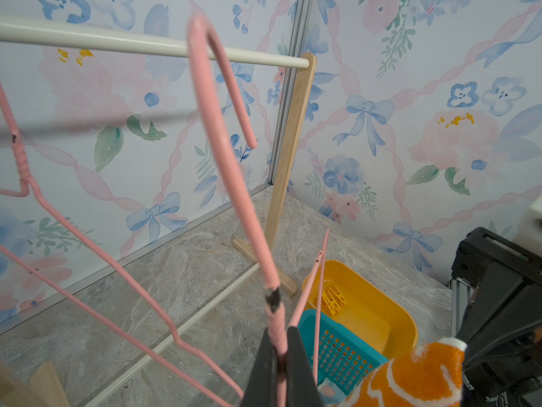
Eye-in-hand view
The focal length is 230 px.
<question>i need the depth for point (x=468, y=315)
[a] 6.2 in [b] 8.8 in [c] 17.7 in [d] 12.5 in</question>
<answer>[a]</answer>
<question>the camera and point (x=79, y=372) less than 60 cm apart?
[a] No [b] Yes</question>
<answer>[b]</answer>
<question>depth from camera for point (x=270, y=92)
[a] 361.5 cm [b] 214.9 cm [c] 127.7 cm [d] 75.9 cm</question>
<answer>[d]</answer>
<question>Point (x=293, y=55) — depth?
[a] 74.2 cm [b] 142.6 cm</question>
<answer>[a]</answer>
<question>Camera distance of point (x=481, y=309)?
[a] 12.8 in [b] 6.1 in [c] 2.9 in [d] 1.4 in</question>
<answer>[b]</answer>
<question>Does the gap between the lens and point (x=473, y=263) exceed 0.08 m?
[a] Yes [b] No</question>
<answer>[a]</answer>
